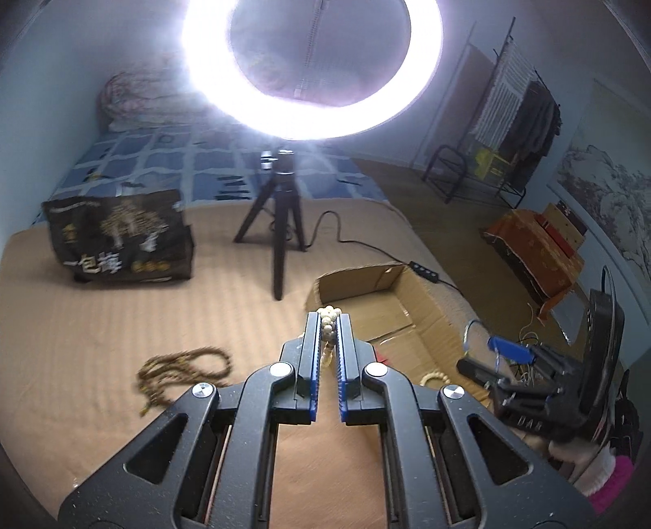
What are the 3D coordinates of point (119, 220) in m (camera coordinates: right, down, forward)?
(-0.254, -0.044, 0.228)

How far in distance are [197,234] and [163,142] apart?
518 mm

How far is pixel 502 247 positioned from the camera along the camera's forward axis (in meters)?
1.398

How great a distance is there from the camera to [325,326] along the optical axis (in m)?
0.121

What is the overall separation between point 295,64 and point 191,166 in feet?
1.635

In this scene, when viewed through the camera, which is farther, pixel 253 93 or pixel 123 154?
pixel 123 154

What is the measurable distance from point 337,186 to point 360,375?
64.3 cm

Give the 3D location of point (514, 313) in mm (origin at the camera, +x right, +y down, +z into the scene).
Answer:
(997, 303, 1027)

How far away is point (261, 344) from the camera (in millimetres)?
296

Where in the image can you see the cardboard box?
(427, 301)

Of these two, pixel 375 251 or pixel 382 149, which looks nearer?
pixel 375 251

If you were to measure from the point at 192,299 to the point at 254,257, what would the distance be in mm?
127

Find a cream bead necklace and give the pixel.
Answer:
[327, 325]

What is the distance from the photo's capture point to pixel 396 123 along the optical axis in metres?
1.698

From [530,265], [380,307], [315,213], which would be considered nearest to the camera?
[380,307]

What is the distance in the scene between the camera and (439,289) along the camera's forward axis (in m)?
0.468

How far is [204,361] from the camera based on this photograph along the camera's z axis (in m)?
0.256

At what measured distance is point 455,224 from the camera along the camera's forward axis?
1.529m

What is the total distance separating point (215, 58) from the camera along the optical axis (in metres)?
0.163
